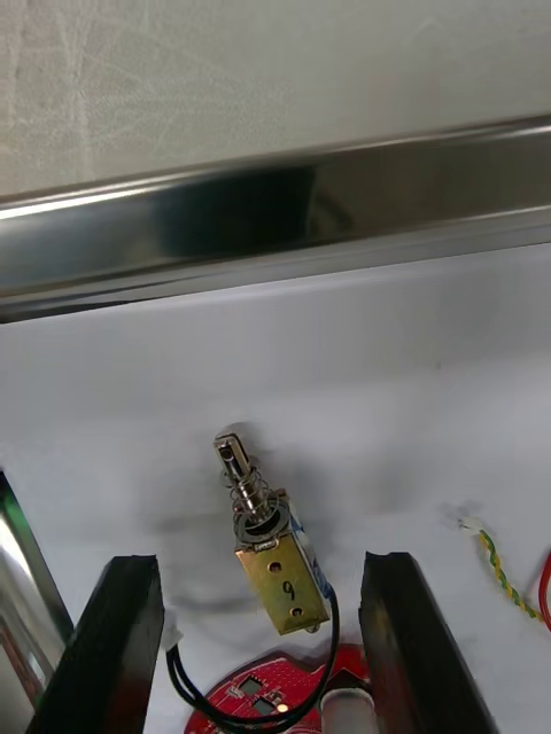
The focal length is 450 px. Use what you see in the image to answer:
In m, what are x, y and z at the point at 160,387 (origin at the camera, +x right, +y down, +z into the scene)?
(-0.022, 0.007, 0.097)

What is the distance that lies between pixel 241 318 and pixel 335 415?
0.104ft

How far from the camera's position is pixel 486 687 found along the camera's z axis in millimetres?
146

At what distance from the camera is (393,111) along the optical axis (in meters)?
0.08

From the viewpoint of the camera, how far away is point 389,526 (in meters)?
0.12

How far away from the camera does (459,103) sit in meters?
0.08

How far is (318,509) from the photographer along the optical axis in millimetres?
113

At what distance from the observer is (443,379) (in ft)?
0.33

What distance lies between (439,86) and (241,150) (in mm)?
38

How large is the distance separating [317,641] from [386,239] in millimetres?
123

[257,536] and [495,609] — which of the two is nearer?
[257,536]

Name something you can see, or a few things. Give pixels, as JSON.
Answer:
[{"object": "black lead", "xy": [239, 720]}]

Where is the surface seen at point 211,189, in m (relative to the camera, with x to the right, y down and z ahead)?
(-0.007, -0.021, 0.057)

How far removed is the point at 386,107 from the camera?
83 mm

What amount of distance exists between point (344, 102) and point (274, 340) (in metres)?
0.05

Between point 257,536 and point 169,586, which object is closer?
point 257,536

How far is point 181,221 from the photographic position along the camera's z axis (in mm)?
58

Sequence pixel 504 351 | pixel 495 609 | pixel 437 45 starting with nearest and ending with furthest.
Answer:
1. pixel 437 45
2. pixel 504 351
3. pixel 495 609
